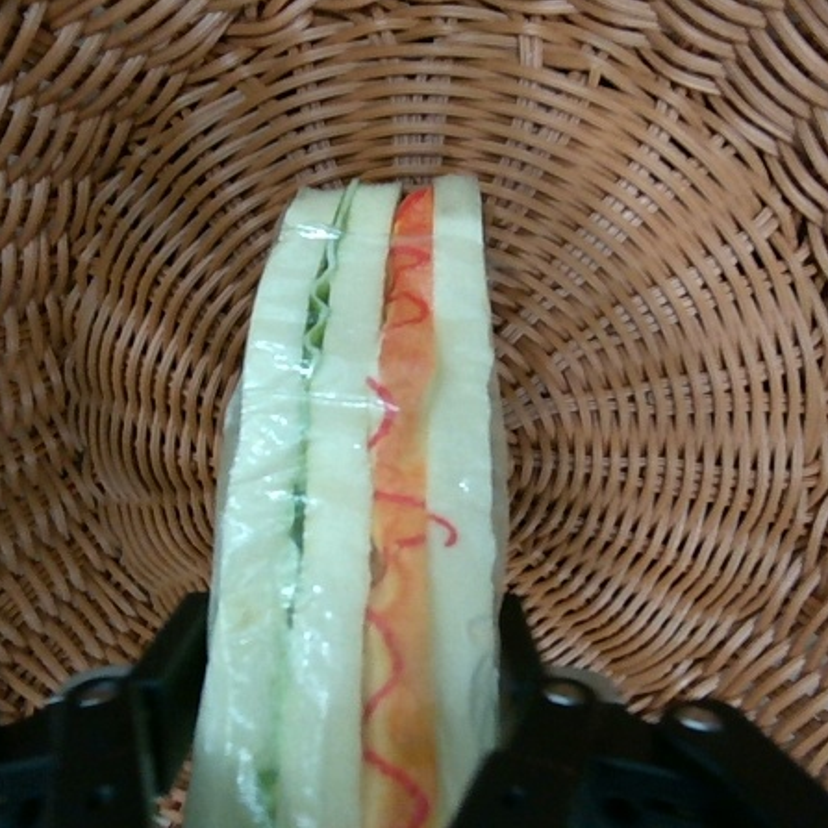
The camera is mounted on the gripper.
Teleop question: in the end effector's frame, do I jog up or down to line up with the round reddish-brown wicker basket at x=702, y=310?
up
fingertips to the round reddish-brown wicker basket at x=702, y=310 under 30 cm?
yes
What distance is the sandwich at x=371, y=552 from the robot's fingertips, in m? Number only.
0.048
